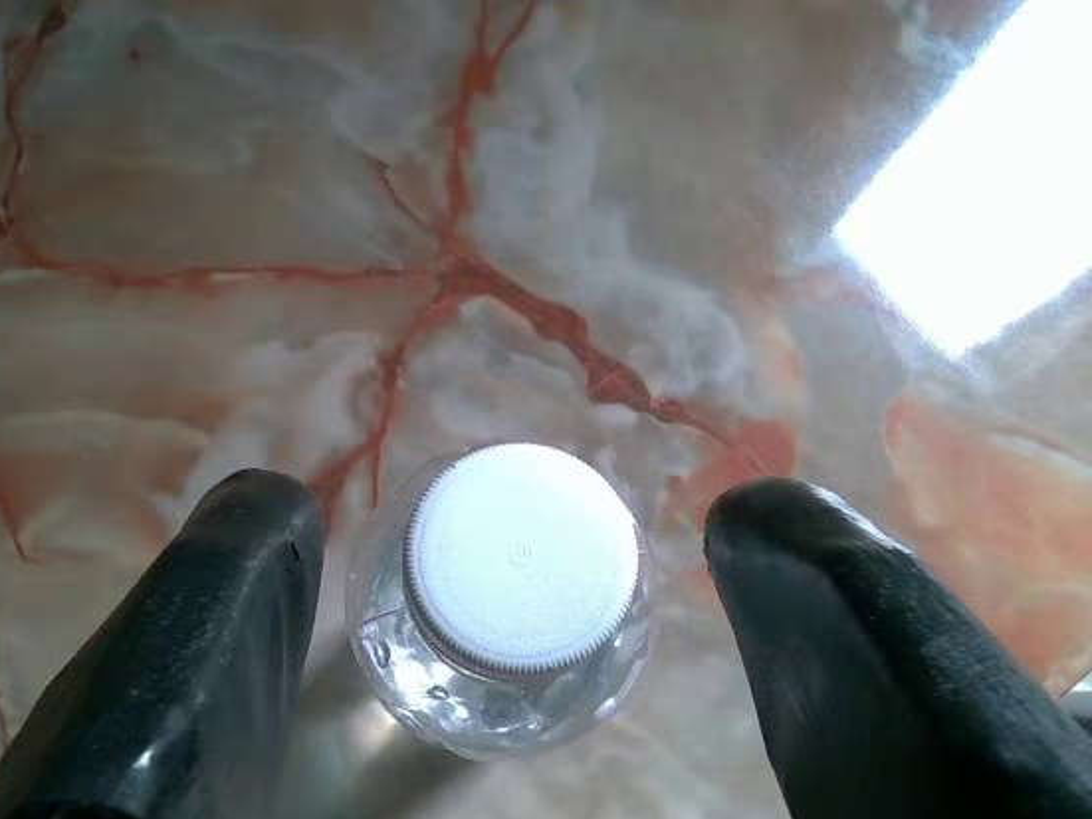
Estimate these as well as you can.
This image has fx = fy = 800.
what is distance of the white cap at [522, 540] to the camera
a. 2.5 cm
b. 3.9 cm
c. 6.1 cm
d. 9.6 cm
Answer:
d. 9.6 cm
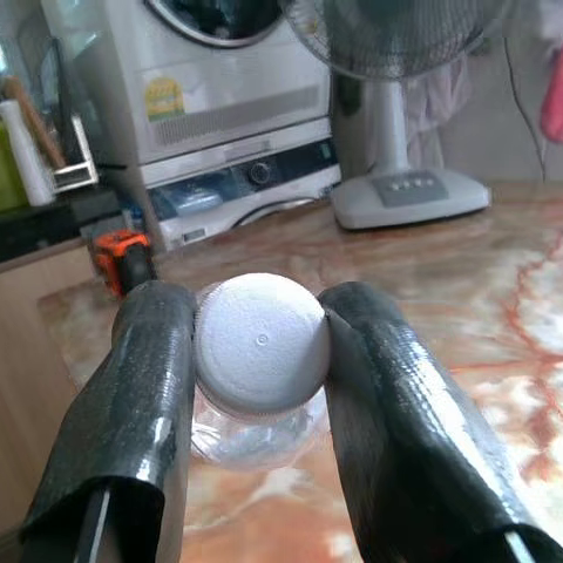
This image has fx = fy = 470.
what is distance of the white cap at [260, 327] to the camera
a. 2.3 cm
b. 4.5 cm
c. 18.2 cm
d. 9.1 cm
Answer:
d. 9.1 cm
